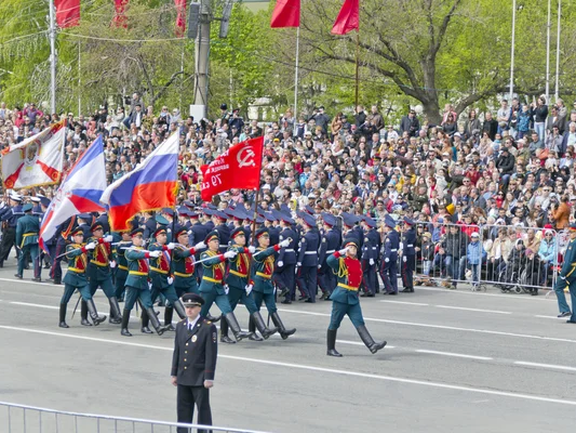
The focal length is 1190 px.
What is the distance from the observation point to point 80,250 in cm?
1709

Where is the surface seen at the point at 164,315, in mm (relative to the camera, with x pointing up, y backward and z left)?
(-1444, -17340, 1799)

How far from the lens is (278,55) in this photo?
46.3 meters

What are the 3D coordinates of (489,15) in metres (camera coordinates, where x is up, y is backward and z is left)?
(7.99, -47.36, -8.01)

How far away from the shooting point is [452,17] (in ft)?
142

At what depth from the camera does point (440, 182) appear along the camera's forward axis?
24.7 metres

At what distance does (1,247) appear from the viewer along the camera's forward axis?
24924mm

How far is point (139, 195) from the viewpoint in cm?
1637

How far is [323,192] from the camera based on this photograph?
25.4 metres

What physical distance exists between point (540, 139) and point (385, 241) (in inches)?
245

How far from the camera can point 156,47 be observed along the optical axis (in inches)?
1824

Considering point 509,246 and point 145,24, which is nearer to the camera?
point 509,246

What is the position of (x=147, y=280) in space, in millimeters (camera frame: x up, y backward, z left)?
(-892, -16480, 1949)

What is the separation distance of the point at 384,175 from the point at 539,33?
21349 millimetres

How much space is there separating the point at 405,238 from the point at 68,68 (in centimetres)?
3211

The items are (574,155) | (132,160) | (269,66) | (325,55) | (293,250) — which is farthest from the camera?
(269,66)

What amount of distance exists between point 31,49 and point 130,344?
4200cm

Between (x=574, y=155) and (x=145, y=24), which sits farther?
(x=145, y=24)

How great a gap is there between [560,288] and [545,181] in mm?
4733

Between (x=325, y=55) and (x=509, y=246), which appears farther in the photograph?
(x=325, y=55)

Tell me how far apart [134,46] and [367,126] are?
20207 millimetres

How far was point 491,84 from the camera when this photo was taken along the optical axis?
44549 mm

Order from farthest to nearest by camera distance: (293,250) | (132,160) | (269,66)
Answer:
(269,66) > (132,160) > (293,250)
